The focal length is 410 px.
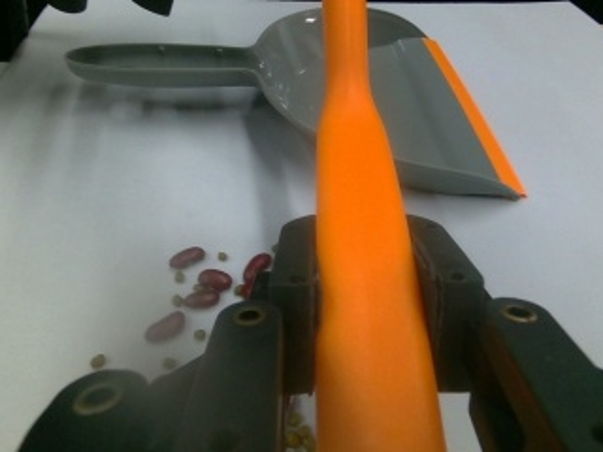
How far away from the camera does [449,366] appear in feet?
0.248

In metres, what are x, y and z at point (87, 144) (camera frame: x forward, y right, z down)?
(0.245, -0.125, -0.048)

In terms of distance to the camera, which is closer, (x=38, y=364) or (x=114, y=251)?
(x=38, y=364)

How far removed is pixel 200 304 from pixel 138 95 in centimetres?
17.0

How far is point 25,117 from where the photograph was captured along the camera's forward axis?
0.852 ft

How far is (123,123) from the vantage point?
0.258 meters

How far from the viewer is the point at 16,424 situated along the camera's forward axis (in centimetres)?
14.9

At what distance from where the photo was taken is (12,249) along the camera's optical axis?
0.645ft

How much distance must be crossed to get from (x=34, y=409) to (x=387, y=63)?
29.6 cm

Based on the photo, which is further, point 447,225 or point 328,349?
point 447,225

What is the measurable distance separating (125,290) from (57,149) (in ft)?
0.368

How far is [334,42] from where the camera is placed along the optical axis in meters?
0.108

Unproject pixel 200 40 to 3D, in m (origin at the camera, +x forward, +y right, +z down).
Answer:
(0.331, -0.080, -0.149)

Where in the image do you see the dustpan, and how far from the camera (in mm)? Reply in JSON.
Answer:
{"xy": [413, 104], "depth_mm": 275}

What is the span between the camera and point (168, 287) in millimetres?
185

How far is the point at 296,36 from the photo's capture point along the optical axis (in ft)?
0.923

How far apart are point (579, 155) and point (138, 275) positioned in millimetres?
267
